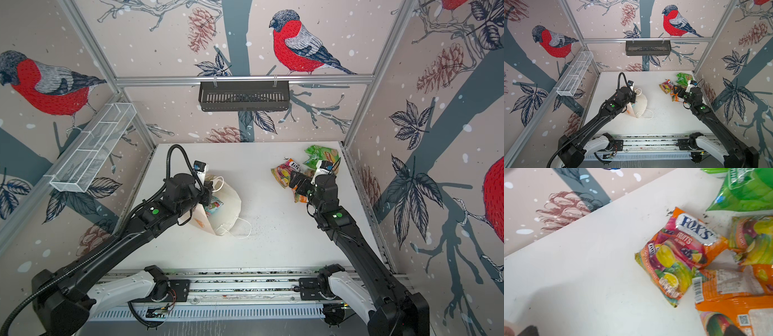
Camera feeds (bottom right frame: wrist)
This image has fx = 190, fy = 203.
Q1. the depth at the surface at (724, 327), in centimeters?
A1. Roughly 25.2 cm.

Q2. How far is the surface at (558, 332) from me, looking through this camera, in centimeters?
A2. Roughly 44.1 cm.

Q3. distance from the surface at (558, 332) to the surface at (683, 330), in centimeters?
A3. Roughly 28.9 cm.

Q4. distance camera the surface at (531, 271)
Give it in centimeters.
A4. Roughly 62.1 cm.

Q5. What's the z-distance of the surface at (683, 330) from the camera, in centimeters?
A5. Roughly 31.5 cm.

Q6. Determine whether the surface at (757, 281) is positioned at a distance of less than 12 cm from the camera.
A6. No.

